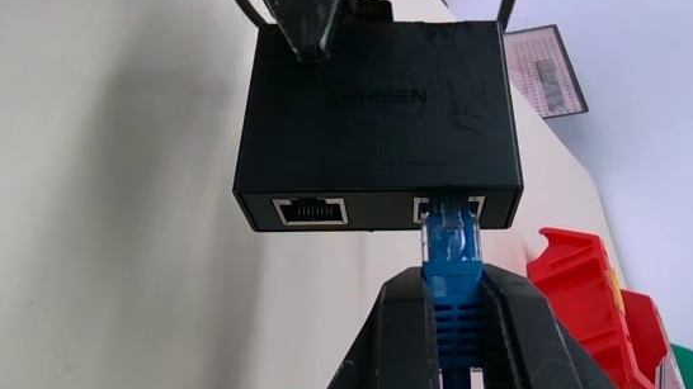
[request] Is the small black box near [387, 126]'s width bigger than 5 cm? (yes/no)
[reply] yes
